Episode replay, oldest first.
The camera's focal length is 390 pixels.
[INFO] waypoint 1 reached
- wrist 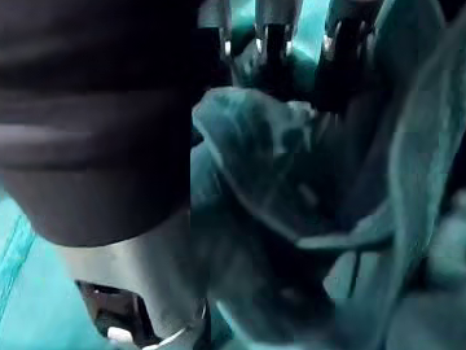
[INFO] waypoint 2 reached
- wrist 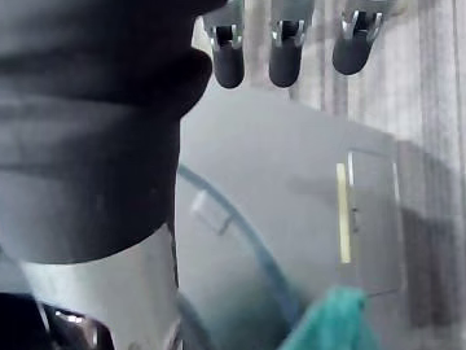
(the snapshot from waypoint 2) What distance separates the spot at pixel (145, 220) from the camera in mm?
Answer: 63 mm
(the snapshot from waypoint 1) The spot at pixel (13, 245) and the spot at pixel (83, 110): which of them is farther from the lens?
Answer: the spot at pixel (13, 245)
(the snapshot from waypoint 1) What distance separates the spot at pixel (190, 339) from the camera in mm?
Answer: 79 mm
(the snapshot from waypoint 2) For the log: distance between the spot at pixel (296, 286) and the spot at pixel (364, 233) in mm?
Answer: 123 mm
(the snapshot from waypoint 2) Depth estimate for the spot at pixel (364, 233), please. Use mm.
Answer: 405 mm
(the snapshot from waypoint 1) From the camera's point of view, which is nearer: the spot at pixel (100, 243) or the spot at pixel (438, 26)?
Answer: the spot at pixel (100, 243)
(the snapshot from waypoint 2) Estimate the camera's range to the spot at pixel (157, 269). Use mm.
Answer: 68 mm
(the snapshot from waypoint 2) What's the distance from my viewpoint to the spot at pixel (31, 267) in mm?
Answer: 63 mm
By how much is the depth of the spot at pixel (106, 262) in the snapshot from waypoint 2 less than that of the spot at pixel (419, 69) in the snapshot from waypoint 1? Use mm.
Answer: 34 mm
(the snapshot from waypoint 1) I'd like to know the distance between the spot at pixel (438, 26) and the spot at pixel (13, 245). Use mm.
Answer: 116 mm
